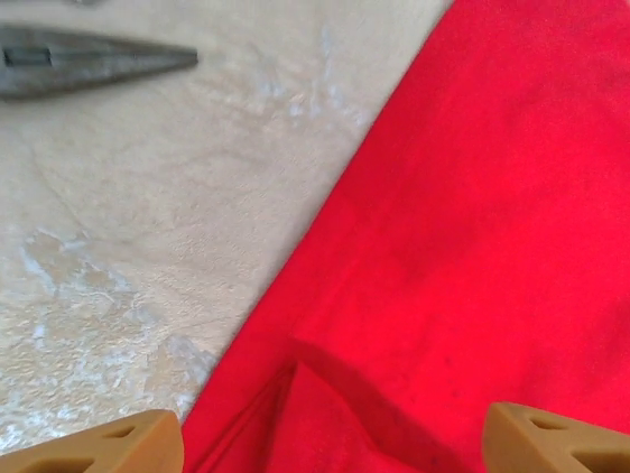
To tow the pliers @ column 19, row 62 further from the centre of the photo, which side of it should the rope be tied to, right or left? Return JSON.
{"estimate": "left"}
A person stands in front of the camera, facing it. Which of their hands, left or right, is nearer to the red cloth @ column 492, row 254? Return JSON.
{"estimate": "left"}
Would telling the robot to swing its gripper leftward in the camera frame send it toward it or away from it, with respect to the pliers @ column 19, row 62? Return JSON.
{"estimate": "toward it"}
